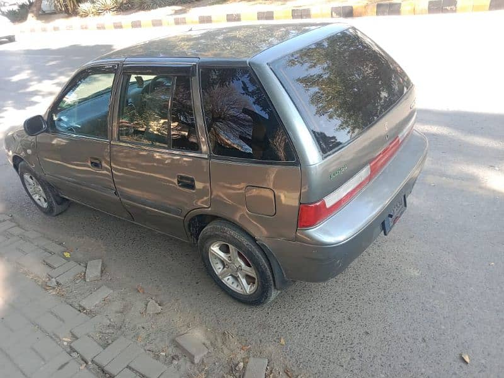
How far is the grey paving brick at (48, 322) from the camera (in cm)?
297.9
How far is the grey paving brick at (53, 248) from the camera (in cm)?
391.0
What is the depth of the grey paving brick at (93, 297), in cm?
321.1
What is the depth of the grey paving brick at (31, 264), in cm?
366.2
